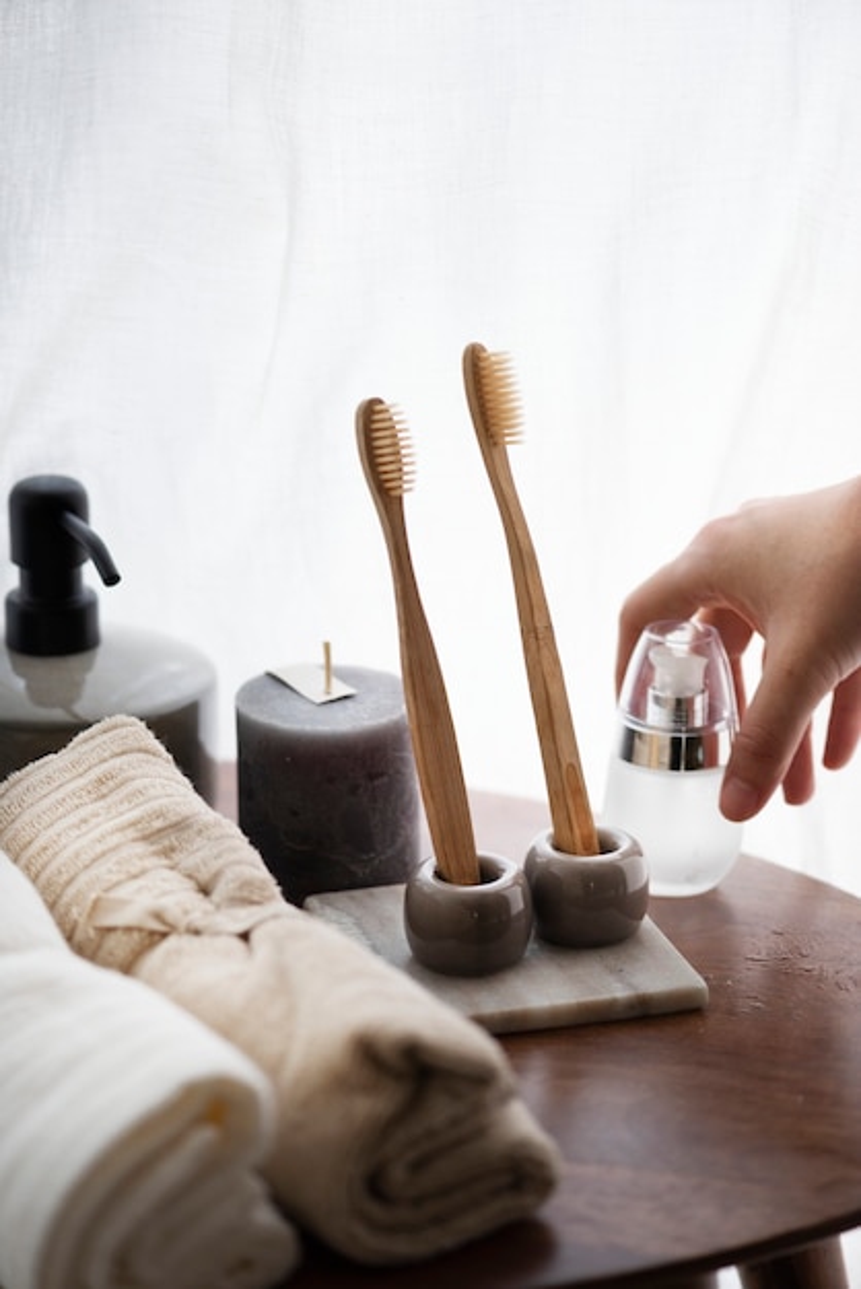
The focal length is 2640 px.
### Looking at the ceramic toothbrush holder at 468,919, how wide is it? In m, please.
approx. 0.040m

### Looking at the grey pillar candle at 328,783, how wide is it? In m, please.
approx. 0.061m

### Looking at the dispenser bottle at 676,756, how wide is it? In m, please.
approx. 0.041m

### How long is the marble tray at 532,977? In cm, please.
approx. 13.0cm

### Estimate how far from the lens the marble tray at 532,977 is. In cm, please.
approx. 83.8cm

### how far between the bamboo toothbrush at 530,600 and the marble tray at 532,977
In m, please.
approx. 0.124m

